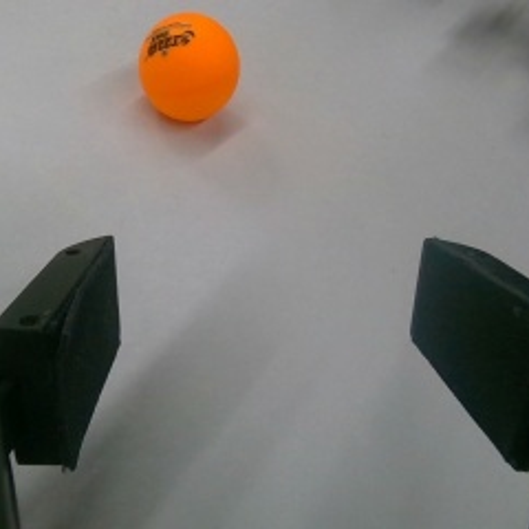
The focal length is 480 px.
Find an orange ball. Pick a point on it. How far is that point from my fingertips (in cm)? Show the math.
Where the fingertips would meet: pixel (260, 273), depth ≈ 11.2 cm
Orange ball: pixel (188, 60), depth ≈ 17.2 cm
Ahead = object depth − fingertip depth = 17.2 − 11.2 = 6.0 cm
Right of the fingertips ≈ -2.1 cm
Down from the fingertips ≈ -7.5 cm
Total distance = √(ahead² + right² + down²) = √(6.0² + (-2.1)² + (-7.5)²) = 9.8 cm
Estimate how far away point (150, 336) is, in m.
0.15
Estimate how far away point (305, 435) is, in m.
0.14
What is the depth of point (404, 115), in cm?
24.0
